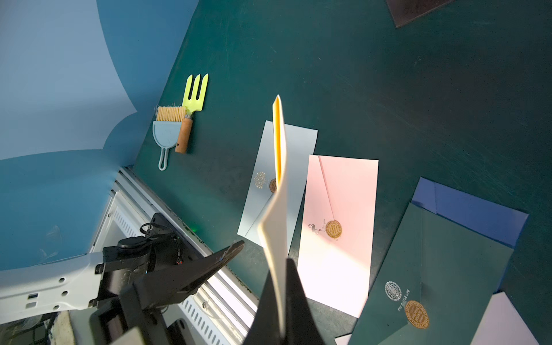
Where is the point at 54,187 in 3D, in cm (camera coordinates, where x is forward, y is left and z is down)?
(49.2, 56.4, 6.4)

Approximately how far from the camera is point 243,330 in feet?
1.181

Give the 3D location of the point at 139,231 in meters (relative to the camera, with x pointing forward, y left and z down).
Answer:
(0.519, 0.369, 0.175)

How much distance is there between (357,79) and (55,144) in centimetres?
68.3

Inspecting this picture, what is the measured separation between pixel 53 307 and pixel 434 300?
0.516 m

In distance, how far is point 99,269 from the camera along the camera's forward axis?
28.9 centimetres

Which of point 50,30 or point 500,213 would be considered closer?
point 500,213

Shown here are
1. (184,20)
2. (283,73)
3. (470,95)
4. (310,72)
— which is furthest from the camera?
(184,20)

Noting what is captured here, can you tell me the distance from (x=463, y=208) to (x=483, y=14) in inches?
9.93

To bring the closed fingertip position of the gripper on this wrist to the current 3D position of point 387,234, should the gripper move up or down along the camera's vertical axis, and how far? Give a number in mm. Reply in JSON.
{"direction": "down", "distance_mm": 49}

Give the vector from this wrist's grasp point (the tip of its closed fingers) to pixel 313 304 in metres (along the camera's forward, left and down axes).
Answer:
(0.220, -0.060, 0.167)

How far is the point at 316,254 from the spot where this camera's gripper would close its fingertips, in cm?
25.4

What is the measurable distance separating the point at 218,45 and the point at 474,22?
0.477m

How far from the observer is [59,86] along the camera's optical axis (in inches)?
16.74

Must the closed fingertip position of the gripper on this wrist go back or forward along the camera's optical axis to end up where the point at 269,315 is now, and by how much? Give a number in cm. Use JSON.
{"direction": "back", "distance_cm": 2.8}

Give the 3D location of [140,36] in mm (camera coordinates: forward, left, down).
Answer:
(486, 342, -292)

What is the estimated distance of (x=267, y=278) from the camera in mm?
88

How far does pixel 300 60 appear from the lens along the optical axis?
14.89 inches

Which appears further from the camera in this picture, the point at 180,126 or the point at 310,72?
the point at 180,126

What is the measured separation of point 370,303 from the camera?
0.280 m

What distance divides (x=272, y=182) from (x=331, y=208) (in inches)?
4.60

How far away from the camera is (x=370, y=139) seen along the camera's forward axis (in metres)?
0.309

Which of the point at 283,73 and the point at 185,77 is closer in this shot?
the point at 283,73

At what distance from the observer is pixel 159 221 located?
1.559 feet

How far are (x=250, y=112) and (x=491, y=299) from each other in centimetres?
44.0

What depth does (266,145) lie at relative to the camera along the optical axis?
387 mm

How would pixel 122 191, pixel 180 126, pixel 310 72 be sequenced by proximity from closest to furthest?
pixel 310 72 < pixel 180 126 < pixel 122 191
